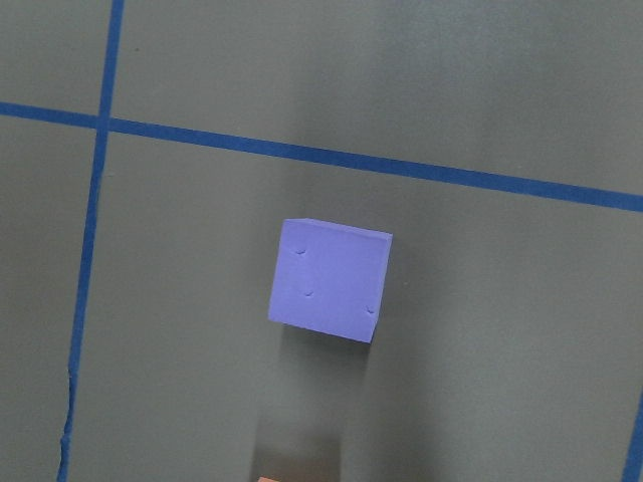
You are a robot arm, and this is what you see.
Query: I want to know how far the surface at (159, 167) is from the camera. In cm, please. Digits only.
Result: 34.3
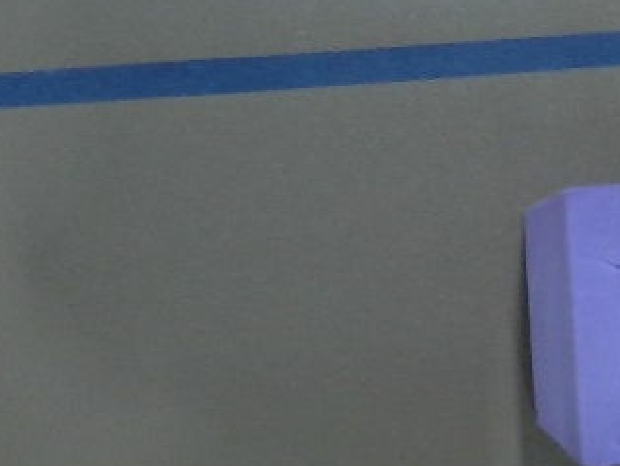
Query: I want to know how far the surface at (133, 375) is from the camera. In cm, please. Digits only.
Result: 25.4
